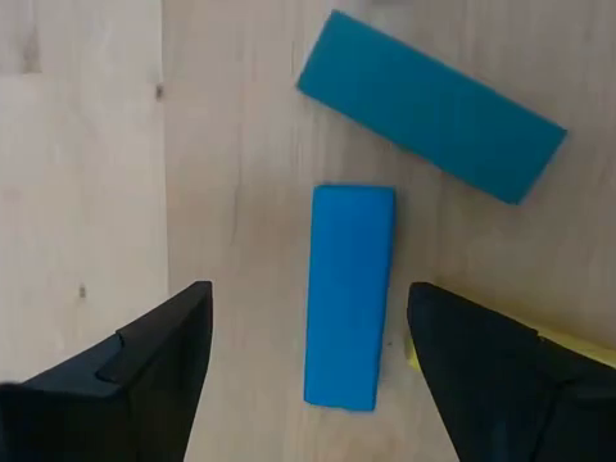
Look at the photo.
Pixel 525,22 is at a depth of 126 millimeters.
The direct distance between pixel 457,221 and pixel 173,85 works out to 105 millimeters.
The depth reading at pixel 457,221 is 141 millimeters.
